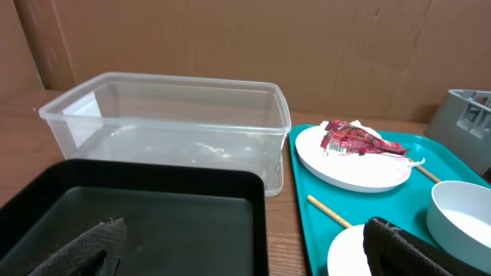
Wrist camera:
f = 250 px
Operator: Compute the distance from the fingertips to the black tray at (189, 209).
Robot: 240 mm
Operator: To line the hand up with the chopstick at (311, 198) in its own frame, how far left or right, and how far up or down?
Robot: right 89 mm; down 152 mm
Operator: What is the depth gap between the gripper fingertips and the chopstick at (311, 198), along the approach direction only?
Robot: 200 mm
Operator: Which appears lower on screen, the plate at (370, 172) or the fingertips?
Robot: the fingertips
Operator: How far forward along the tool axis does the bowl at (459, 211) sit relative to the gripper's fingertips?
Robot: 184 mm
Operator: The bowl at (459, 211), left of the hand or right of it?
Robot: right
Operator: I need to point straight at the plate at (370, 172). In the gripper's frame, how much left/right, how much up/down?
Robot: right 198 mm; down 150 mm
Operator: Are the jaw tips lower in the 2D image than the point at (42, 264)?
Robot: no
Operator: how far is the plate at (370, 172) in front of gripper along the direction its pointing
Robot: 260 mm
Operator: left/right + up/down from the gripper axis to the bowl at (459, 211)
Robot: right 285 mm; down 160 mm
